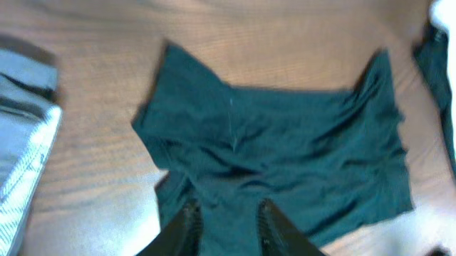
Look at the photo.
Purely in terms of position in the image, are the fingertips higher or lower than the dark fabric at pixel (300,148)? lower
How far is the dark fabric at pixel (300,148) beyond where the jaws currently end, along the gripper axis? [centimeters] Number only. 27.2
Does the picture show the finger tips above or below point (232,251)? above
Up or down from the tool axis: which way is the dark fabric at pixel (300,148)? down
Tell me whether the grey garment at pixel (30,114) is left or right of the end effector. left
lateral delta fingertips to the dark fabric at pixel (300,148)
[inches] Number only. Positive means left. -4.8
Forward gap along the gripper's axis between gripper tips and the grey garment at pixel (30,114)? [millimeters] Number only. 120
